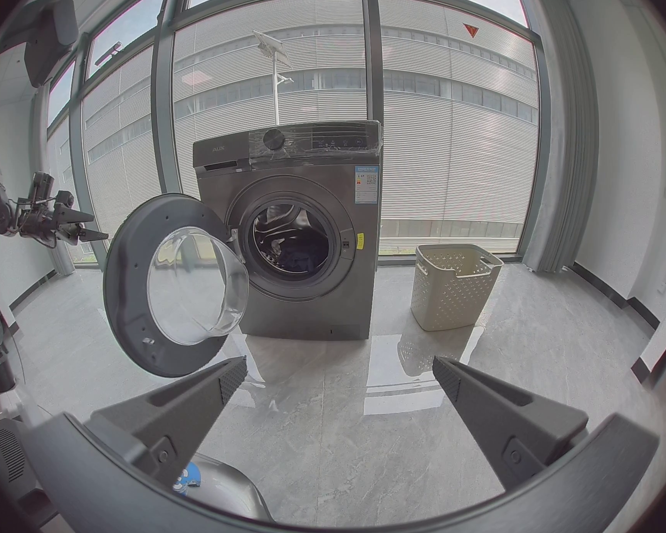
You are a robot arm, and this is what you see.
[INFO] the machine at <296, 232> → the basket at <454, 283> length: 64.6 cm
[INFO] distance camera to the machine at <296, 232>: 67.9 cm
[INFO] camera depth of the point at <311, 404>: 61.3 cm
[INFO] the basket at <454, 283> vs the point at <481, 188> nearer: the basket at <454, 283>
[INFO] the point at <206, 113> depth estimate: 101.5 cm
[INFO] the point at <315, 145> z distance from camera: 48.9 cm
